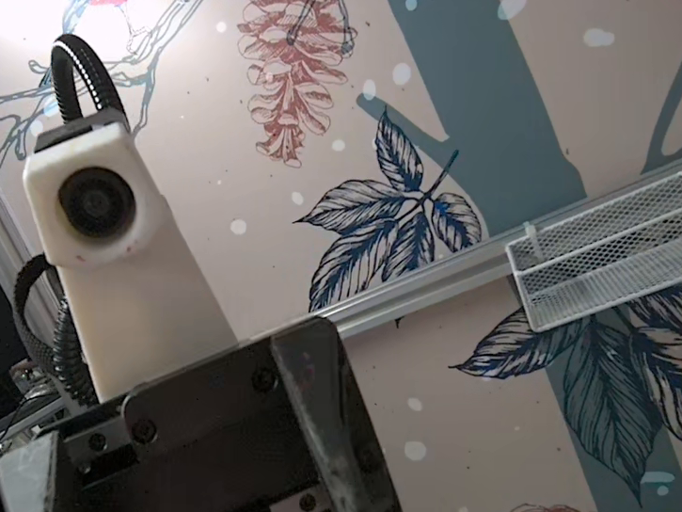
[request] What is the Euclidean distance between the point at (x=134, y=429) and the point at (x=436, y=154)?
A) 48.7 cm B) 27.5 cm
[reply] A
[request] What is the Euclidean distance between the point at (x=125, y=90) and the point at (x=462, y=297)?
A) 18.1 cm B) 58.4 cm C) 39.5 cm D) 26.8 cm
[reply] C
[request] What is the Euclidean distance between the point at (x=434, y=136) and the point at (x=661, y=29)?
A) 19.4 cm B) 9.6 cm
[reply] A
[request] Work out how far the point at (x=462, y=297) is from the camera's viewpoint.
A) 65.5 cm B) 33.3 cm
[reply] A
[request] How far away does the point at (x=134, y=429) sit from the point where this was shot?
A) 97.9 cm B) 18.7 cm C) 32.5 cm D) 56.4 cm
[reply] B
